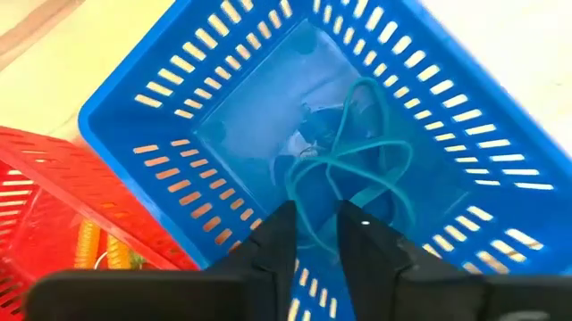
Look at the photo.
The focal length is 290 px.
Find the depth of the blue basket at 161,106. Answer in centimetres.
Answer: approx. 12.6 cm
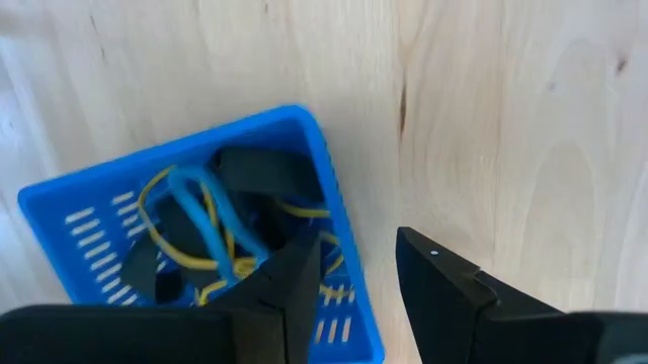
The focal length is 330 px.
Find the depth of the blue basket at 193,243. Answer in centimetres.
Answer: approx. 16.3 cm
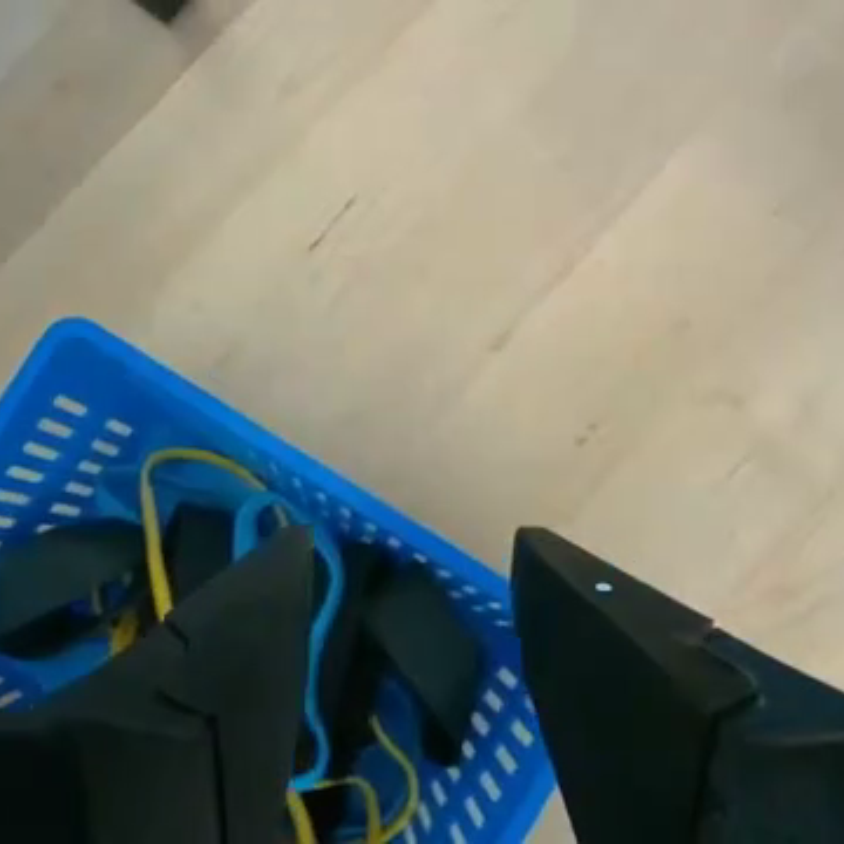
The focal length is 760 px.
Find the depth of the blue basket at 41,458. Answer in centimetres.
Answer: approx. 19.9 cm
